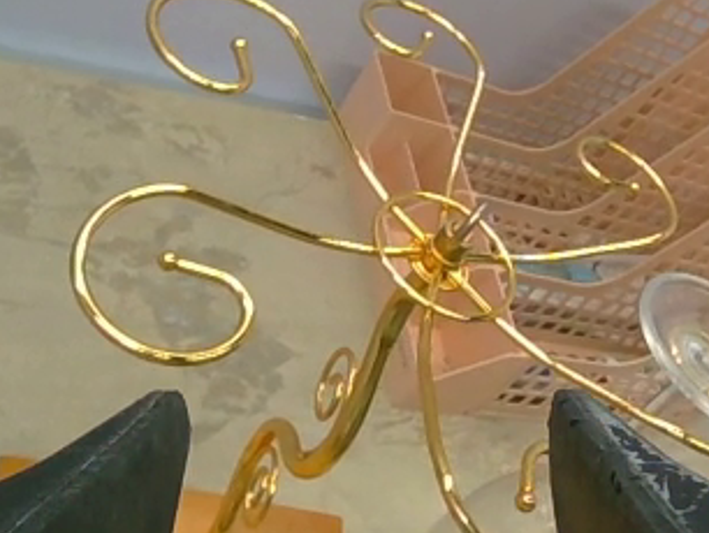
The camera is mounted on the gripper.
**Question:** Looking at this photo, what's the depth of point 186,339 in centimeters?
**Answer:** 64.4 cm.

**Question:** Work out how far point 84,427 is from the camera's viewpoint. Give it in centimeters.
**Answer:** 56.8 cm.

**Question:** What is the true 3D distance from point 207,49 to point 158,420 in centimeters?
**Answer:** 72.7 cm.

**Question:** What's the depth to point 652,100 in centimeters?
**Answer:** 81.7 cm.

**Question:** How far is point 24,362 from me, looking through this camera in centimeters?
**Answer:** 57.5 cm.

